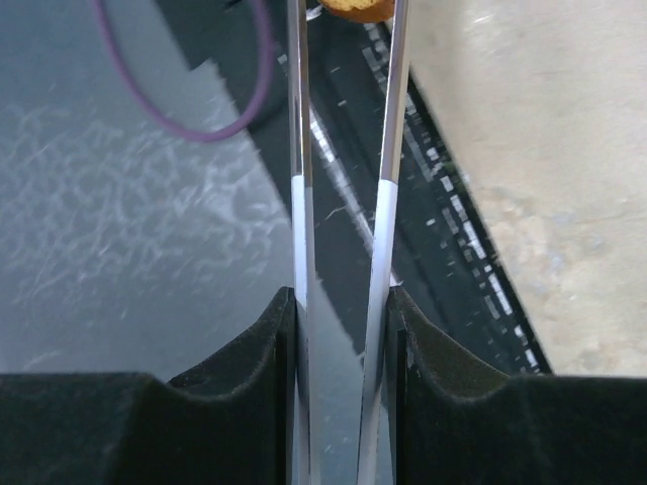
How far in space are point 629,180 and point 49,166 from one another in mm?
432

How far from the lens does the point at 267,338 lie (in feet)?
0.316

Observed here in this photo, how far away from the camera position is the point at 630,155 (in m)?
0.236

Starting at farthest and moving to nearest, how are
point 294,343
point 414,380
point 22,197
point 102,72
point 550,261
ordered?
point 22,197 > point 102,72 > point 550,261 > point 294,343 > point 414,380

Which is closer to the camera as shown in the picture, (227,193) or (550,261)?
(550,261)

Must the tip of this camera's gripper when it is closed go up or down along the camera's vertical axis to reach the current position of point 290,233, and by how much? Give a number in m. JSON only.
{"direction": "up", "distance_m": 0.024}

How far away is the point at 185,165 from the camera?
332 mm

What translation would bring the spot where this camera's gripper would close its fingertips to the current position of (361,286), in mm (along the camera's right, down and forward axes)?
(19, 13, 152)

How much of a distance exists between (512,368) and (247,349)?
24.2cm

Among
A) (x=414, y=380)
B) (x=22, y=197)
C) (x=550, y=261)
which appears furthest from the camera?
(x=22, y=197)

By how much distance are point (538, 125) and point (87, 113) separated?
332 millimetres

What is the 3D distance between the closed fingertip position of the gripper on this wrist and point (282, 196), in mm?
171

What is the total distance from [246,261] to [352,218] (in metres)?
0.090

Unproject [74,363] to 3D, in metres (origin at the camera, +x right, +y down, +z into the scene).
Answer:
(-0.234, 0.114, 0.419)

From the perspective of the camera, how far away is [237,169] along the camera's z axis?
0.318 m

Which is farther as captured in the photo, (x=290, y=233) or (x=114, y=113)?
(x=114, y=113)

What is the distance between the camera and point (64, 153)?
372mm

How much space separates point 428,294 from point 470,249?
0.137ft

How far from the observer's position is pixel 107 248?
375mm

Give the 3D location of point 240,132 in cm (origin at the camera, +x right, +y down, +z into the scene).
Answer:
(-5.8, -7.7, 31.1)

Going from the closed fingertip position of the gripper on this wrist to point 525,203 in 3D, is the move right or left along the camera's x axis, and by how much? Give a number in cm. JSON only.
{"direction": "right", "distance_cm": 11.7}

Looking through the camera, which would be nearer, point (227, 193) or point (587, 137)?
point (587, 137)

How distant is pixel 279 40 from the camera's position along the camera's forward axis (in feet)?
0.946

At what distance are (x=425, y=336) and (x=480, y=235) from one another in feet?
0.638

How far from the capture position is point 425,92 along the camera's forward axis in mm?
269

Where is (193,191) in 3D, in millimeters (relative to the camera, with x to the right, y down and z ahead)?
(-97, -38, 334)

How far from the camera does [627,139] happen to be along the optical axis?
23.5 centimetres
